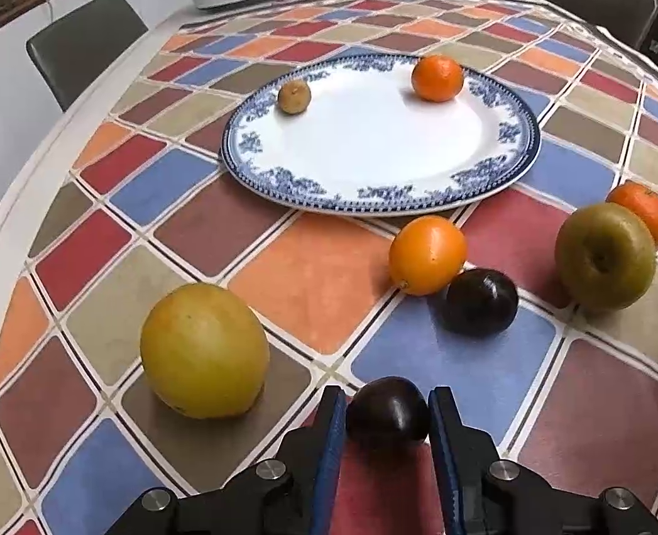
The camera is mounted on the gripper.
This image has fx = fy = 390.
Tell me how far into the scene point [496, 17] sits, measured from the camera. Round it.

Roughly 0.47m.

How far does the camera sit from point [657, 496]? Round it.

Its depth is about 0.09m.

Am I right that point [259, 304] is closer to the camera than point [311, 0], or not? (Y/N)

Y

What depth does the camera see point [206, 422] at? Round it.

About 0.15m from the camera.

